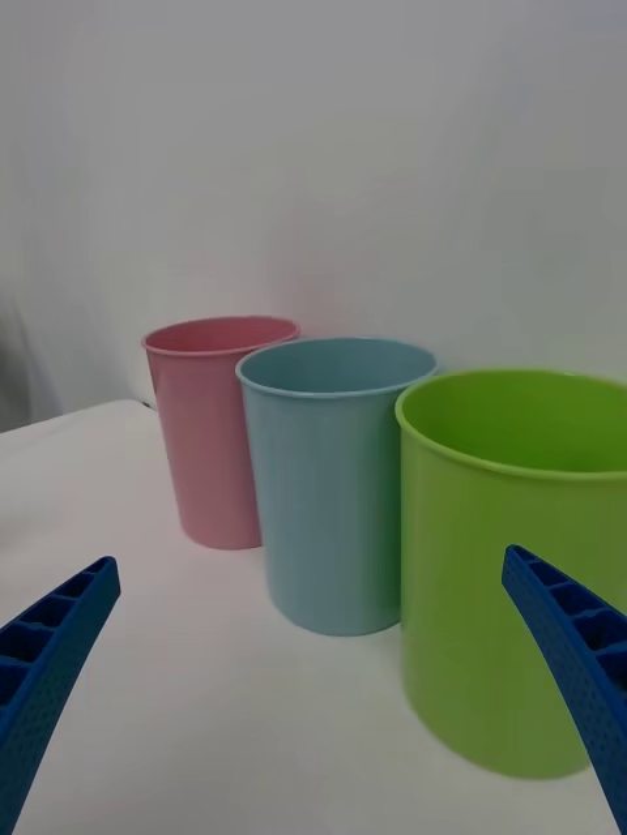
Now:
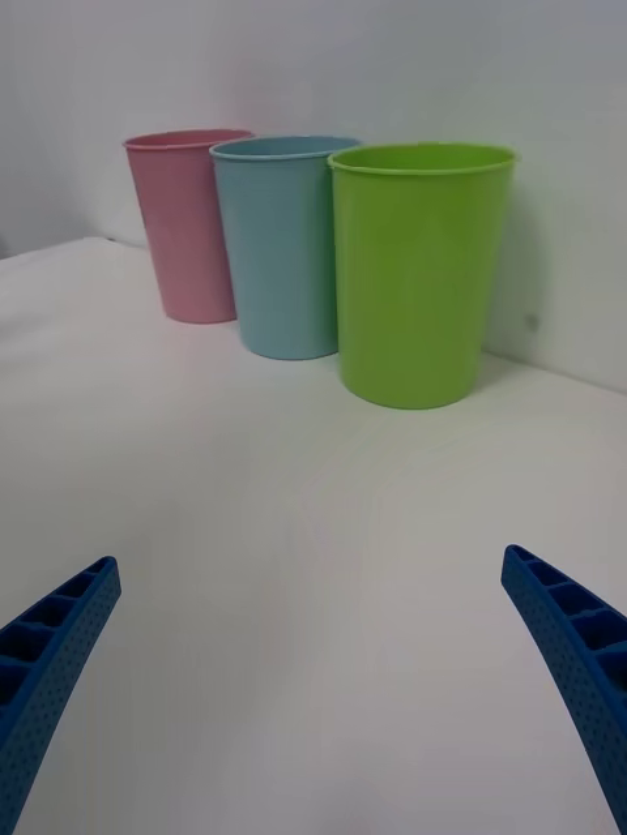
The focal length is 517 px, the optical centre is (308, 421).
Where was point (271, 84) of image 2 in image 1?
[322, 274]
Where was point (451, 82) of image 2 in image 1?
[564, 295]
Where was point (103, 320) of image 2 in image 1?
[107, 533]
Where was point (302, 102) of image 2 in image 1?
[360, 297]
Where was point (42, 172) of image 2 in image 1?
[86, 331]
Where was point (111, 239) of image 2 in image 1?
[145, 403]
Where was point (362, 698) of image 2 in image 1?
out of view
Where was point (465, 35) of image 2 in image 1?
[587, 243]
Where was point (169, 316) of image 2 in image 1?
[186, 533]
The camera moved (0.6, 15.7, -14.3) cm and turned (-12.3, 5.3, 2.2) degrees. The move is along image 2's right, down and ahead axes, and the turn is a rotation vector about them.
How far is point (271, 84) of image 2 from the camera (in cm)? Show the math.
Same point in image 1: (322, 274)
Lens distortion: too large to triangulate
Depth by eye ≈ 63.1 cm
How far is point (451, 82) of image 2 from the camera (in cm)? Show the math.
Same point in image 1: (564, 295)
Lens distortion: too large to triangulate
Depth by eye ≈ 49.6 cm
